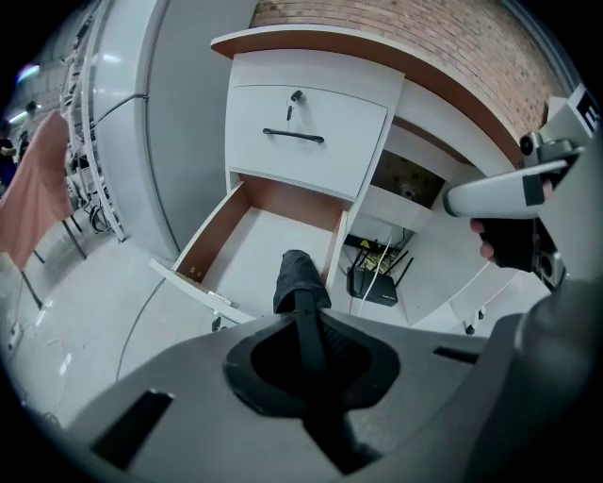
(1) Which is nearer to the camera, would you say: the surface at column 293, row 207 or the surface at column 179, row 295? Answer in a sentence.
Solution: Of the two, the surface at column 293, row 207 and the surface at column 179, row 295, the one nearest the camera is the surface at column 293, row 207.
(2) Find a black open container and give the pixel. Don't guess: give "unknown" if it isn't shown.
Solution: unknown
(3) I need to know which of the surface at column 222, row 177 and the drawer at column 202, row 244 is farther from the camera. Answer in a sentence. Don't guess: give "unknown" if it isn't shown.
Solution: Between the surface at column 222, row 177 and the drawer at column 202, row 244, the one lying at greater depth is the surface at column 222, row 177.
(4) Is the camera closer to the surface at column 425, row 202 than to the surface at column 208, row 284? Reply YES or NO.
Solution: NO
